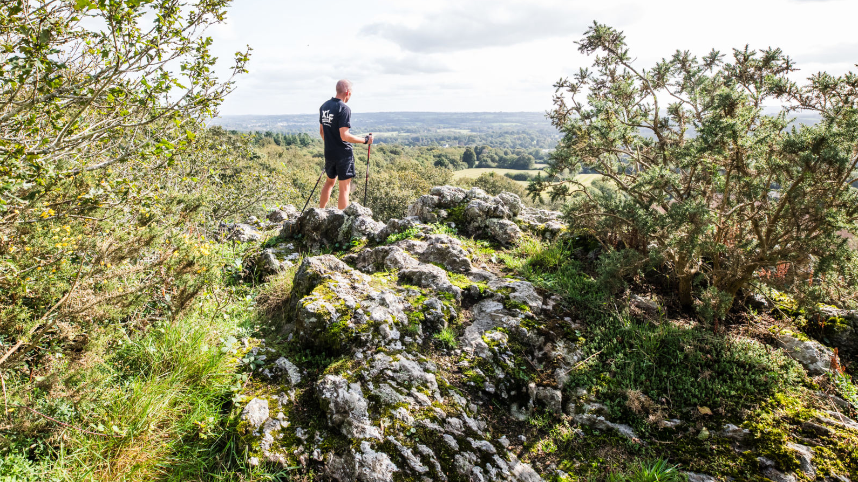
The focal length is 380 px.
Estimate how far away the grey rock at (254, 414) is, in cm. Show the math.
Edge pixels: (266, 400), (250, 424)
Physical span ≈ 25.6 cm
Apparent span = √((266 − 250)² + (424 − 400)²) = 29 px
Depth = focal length × physical span ÷ apparent span = 380 × 25.6 ÷ 29 = 335.4 cm
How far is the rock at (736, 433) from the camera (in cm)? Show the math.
Edge pixels: (722, 426), (746, 439)
Physical span ≈ 23.3 cm
Apparent span = √((746 − 722)² + (439 − 426)²) = 27 px
Depth = focal length × physical span ÷ apparent span = 380 × 23.3 ÷ 27 = 327.9 cm
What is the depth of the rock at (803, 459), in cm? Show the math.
Edge pixels: (795, 443), (813, 476)
Physical span ≈ 29.1 cm
Apparent span = √((813 − 795)² + (476 − 443)²) = 38 px
Depth = focal length × physical span ÷ apparent span = 380 × 29.1 ÷ 38 = 291.0 cm
